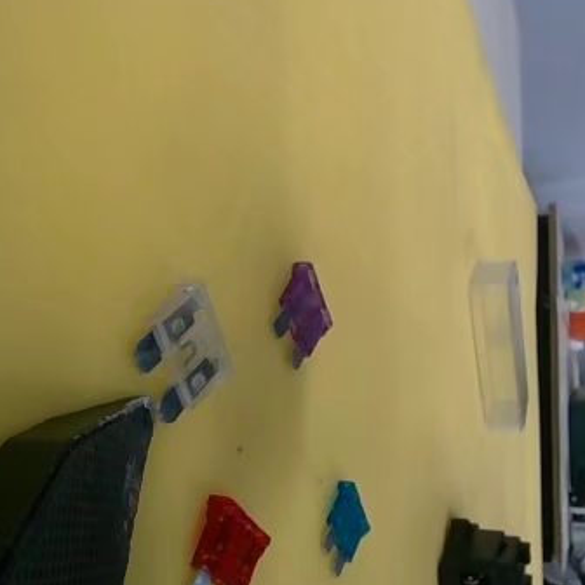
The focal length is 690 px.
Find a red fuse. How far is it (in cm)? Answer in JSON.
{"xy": [234, 542], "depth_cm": 12.4}
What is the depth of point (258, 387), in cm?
14.4
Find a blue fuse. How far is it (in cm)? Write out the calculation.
Location: (349, 524)
Edge pixels: (334, 569), (358, 492)
Span in the image = √((358 - 334)² + (569 - 492)²) = 81 px
Real span ≈ 2.1 cm
Depth = focal length · real span / span in the image = 690 · 2.1 / 81 = 17.9 cm
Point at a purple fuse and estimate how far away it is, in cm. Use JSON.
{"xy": [303, 310], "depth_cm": 15.6}
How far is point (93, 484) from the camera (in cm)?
7.7
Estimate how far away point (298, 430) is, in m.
0.163
